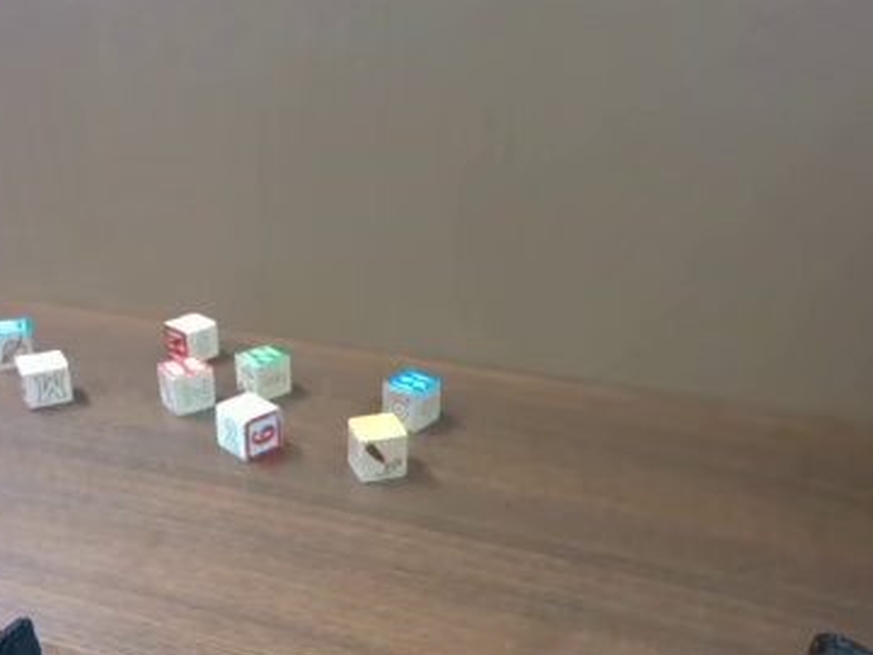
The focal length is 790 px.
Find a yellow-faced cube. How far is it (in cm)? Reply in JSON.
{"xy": [376, 433], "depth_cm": 47.6}
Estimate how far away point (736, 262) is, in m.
0.558
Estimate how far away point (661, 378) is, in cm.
60.7
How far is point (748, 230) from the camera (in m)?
0.547
